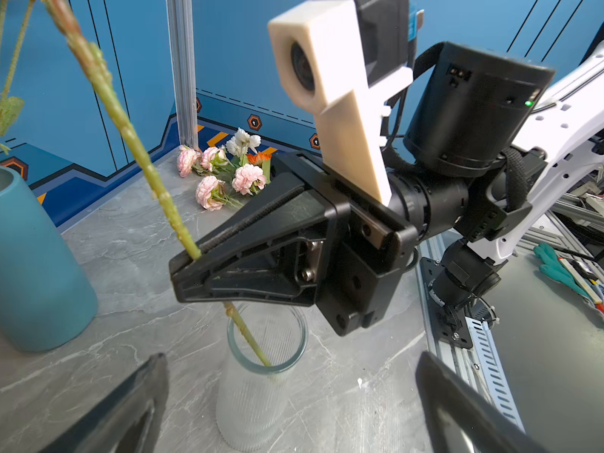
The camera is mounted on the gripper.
What's farther from the viewpoint: the spot at column 292, row 197 or the spot at column 174, row 170?
the spot at column 174, row 170
Give the depth of the spot at column 579, row 286 relative to the camera. Use centimetres.
66.2 centimetres
The spot at column 141, row 414 is it farther from camera than the spot at column 364, row 212?
no
Give me the depth of the spot at column 469, row 329. Use centimetres.
51.3 centimetres
Could you check if the spot at column 384, row 308 is closer to the camera than 30 centimetres?
yes
